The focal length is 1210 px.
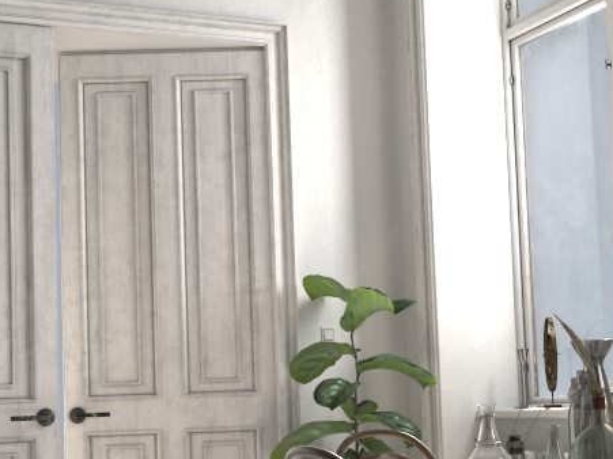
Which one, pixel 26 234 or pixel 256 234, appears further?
pixel 256 234

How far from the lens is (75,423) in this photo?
19.4 ft

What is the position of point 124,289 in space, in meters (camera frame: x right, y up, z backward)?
(-0.91, -0.30, -6.03)

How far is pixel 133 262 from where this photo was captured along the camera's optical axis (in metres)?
6.05

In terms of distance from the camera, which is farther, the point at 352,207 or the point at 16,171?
the point at 352,207

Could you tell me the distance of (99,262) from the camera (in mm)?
6031

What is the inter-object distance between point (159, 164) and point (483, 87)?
1.70 metres

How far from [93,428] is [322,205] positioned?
5.27 feet

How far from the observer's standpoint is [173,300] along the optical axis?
6.00 metres

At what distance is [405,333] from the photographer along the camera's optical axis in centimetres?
623

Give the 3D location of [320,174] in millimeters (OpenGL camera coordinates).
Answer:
(70, 280, -6200)

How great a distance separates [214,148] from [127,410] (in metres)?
1.38

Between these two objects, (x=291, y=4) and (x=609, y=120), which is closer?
(x=609, y=120)

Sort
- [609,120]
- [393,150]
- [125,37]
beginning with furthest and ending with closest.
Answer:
1. [393,150]
2. [125,37]
3. [609,120]

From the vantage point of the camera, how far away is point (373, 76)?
6.41 meters

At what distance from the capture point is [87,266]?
19.8 feet

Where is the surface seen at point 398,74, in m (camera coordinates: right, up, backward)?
(0.49, 0.81, -6.38)

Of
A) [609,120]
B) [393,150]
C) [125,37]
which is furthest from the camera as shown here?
[393,150]

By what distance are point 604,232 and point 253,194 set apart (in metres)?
1.73

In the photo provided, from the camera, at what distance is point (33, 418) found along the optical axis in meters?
5.38

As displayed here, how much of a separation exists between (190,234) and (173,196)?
210mm

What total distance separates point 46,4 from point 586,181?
2.67 meters

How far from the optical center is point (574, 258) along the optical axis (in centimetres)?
578
